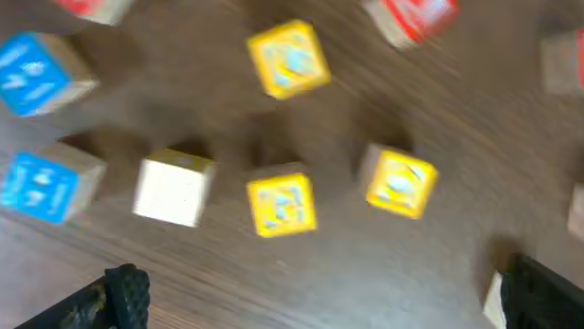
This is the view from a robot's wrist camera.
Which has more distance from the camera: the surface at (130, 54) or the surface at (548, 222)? surface at (548, 222)
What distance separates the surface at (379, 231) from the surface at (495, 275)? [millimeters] 90
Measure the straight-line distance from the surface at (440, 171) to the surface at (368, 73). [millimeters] 78
